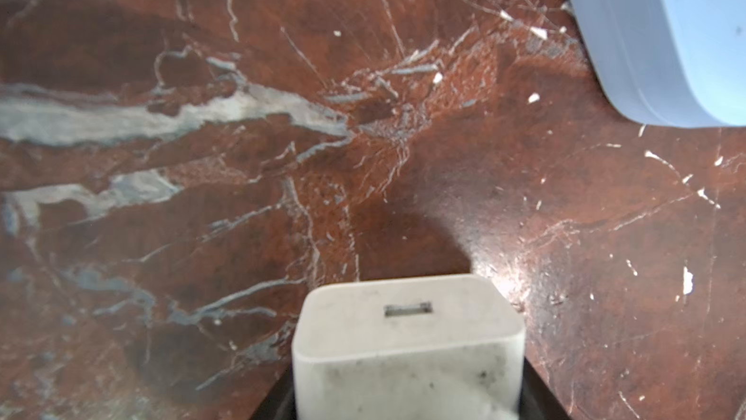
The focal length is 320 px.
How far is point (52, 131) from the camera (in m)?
0.07
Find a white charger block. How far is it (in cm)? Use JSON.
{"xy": [409, 350], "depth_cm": 6.7}
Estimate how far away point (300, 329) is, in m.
0.07
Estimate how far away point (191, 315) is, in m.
0.09
